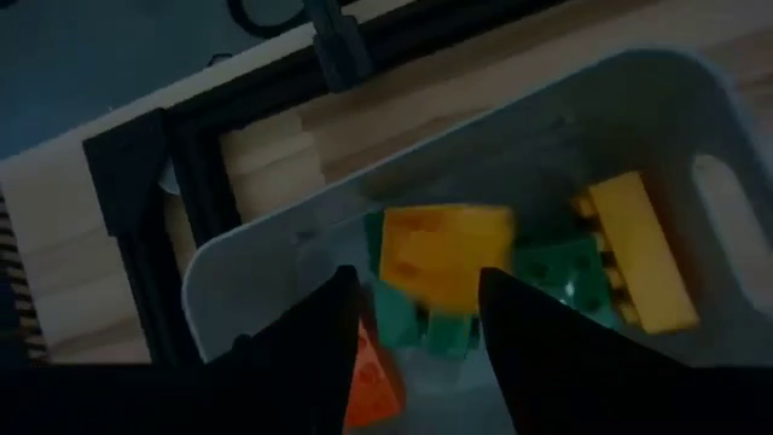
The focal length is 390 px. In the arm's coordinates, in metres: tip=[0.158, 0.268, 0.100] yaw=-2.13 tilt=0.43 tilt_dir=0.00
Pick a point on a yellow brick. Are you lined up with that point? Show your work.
Yellow brick: pixel (441, 253)
Going straight down, the gripper lands at: (441, 271)
Gap right in the image ~ 0.000 m
Gap up in the image ~ 0.008 m
Image right, in the arm's axes = (cos(yaw), sin(yaw)) = (cos(-2.13), sin(-2.13)) = (-0.531, -0.848)
Image up, in the arm's axes = (-sin(yaw), cos(yaw)) = (0.848, -0.531)
Move = gap right * image right + gap up * image up = 0.000 * (-0.531, -0.848) + 0.008 * (0.848, -0.531) = (0.007, -0.004) m
Goal = tip + move = (0.158, 0.268) + (0.007, -0.004) = (0.165, 0.264) m
Distance to move = sqrt(0.007**2 + (-0.004)**2) = 0.008 m
Lined up (within 0.02 m)? 0.008 < 0.02, so yes
